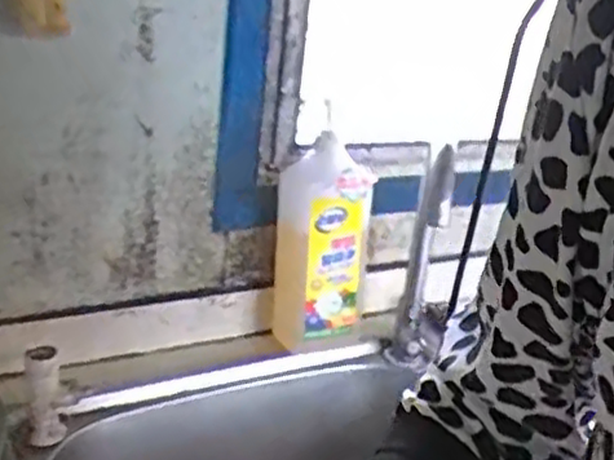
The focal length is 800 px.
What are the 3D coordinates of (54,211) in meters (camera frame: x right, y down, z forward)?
(-0.274, -0.020, 0.875)

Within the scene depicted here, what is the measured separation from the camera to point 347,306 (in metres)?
0.978

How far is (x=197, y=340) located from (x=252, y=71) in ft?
1.123

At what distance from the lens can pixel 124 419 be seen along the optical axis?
0.868 m

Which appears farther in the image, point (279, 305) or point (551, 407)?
point (279, 305)

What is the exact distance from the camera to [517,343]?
33.7cm

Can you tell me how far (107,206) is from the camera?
886 mm

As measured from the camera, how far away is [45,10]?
29.92 inches

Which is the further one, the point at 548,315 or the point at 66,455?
the point at 66,455

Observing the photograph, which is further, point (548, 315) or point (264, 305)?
point (264, 305)

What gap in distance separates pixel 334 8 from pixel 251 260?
32.2cm

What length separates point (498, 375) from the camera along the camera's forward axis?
1.166 ft

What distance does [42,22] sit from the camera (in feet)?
2.496

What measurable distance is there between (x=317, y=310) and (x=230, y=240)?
13.7 cm

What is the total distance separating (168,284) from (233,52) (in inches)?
11.28

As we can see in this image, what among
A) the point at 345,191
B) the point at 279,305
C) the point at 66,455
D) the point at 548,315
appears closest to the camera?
the point at 548,315

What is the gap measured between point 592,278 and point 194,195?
0.687 m

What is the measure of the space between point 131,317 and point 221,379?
5.07 inches

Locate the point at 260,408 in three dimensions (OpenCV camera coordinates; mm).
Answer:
(-56, 215, 966)

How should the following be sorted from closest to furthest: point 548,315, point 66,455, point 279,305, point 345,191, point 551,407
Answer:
point 548,315 < point 551,407 < point 66,455 < point 345,191 < point 279,305

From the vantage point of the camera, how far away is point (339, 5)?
896 mm

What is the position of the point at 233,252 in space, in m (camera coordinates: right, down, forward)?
(-0.091, 0.028, 0.991)

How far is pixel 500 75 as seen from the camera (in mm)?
1038
